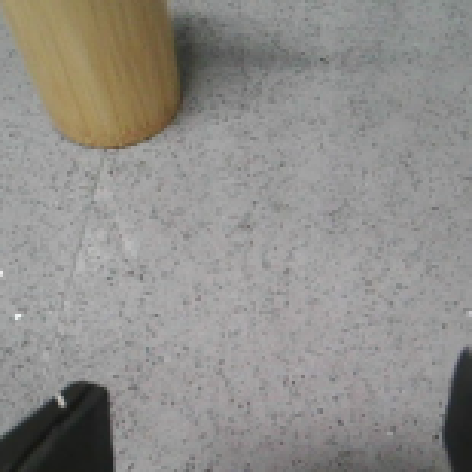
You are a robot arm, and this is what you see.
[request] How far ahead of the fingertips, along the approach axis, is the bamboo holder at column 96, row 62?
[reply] 7.6 inches
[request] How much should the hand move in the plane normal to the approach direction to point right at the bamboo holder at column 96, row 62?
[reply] left 3.4 inches; up 2.5 inches
